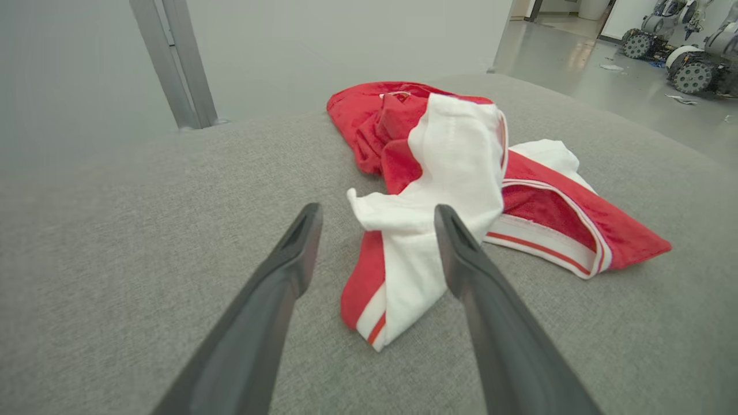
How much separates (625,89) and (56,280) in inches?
126.16

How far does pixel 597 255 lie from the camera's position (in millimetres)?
181

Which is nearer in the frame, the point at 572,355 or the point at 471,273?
the point at 471,273

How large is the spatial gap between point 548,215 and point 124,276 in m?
0.270

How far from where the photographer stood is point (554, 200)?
19.1 centimetres

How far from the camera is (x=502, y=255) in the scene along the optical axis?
7.54 inches

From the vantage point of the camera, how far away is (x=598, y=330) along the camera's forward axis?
161 mm

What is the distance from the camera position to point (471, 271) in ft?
0.256

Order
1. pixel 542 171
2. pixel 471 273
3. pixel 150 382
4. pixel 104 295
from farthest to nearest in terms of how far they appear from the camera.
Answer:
pixel 542 171 → pixel 104 295 → pixel 150 382 → pixel 471 273

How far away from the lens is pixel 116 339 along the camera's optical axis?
13.2 centimetres

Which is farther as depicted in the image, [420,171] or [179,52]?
[179,52]

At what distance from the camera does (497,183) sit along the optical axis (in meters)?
0.141

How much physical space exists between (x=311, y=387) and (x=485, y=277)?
100 mm

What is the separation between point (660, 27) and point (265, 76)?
4.128 meters

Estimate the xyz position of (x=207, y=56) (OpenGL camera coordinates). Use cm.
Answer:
(-29.9, 26.4, -51.1)

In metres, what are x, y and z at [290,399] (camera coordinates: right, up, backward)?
(-0.034, -0.089, -0.122)

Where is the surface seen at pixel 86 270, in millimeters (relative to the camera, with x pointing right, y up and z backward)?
(-167, -43, -159)

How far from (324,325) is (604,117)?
0.513 meters

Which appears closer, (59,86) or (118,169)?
(118,169)

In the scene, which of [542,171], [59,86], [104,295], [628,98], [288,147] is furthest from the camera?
[628,98]

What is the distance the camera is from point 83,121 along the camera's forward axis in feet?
1.486

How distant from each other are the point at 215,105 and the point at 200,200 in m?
0.450

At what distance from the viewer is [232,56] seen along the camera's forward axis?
53.6 centimetres
